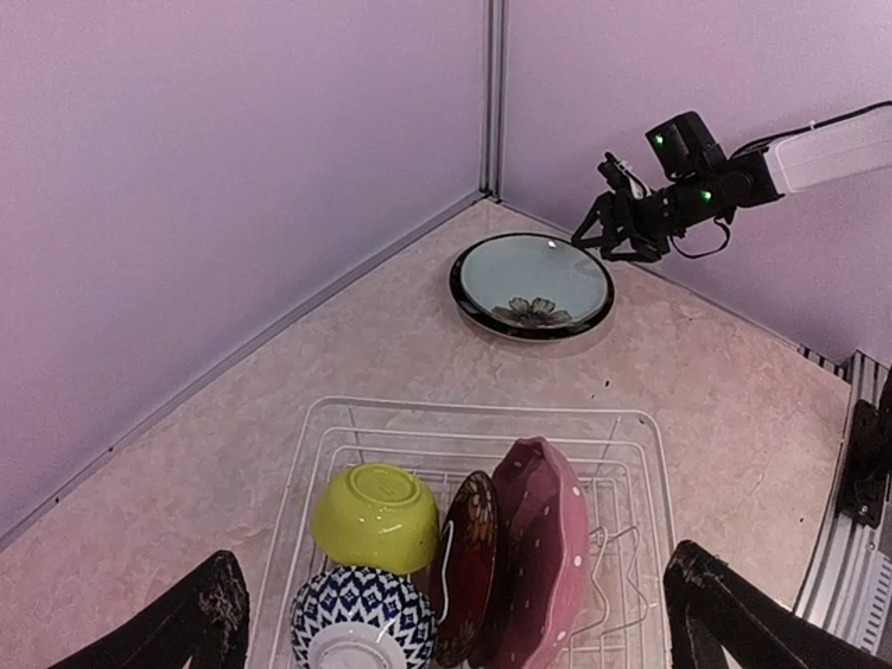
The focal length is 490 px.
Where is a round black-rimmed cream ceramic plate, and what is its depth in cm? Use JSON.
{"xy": [527, 286], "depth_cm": 66.4}
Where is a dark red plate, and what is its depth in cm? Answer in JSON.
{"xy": [463, 572], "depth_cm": 33.3}
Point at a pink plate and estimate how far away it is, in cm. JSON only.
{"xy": [537, 602], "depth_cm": 25.5}
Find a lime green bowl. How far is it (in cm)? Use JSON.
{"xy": [377, 519], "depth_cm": 35.0}
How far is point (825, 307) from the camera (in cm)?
61.0
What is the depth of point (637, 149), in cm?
70.1
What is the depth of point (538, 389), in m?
0.573
